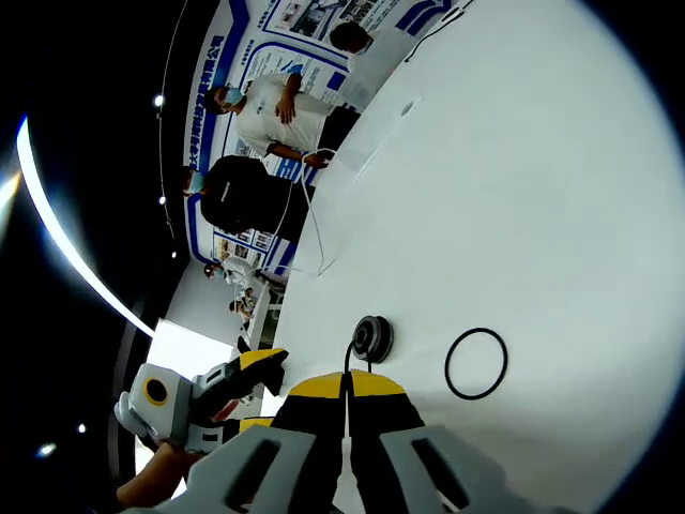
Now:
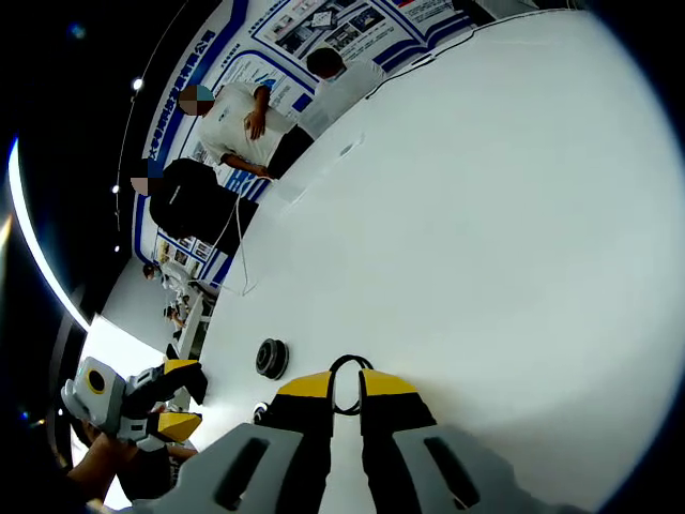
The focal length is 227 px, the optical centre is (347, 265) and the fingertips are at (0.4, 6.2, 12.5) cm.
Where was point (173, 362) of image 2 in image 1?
[250, 355]
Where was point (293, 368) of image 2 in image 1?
[402, 349]
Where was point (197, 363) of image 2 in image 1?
[283, 352]
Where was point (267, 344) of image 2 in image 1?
[366, 322]
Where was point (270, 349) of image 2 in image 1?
[371, 328]
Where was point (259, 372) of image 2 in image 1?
[358, 356]
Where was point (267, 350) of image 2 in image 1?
[367, 330]
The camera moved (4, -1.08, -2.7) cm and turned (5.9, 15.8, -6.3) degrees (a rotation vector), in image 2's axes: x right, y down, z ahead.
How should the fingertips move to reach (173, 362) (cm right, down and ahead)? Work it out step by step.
In image 1: (250, 355)
Lens distortion: too large to triangulate
Depth by eye ≈ 17.1 cm
Right of the camera ≈ -18.2 cm
Down from the camera ≈ 10.2 cm
From the fingertips = (right, down, depth) - fingertips = (-18.2, 10.2, 17.1) - (0.4, 6.2, 12.5) = (-18.6, 4.0, 4.6) cm
Is that point where the fingertips would close? no
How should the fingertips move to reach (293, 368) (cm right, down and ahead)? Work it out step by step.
In image 1: (402, 349)
Lens distortion: too large to triangulate
Depth by eye ≈ 19.7 cm
Right of the camera ≈ -5.1 cm
Down from the camera ≈ 9.9 cm
From the fingertips = (right, down, depth) - fingertips = (-5.1, 9.9, 19.7) - (0.4, 6.2, 12.5) = (-5.5, 3.7, 7.2) cm
Is that point where the fingertips would close? no
